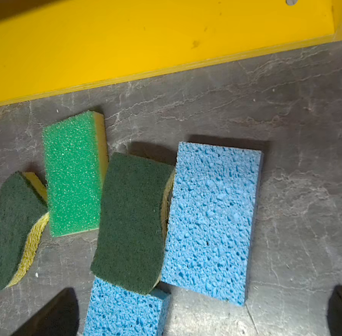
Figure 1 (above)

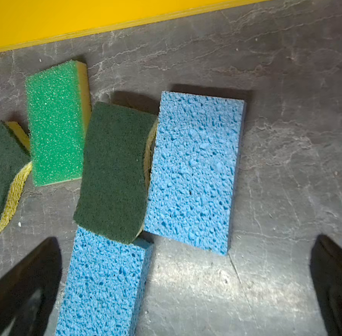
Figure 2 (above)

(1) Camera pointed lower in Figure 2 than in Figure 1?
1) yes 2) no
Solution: 1
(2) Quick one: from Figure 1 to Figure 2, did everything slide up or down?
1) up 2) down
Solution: 1
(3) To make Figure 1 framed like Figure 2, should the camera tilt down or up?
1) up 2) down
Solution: 2
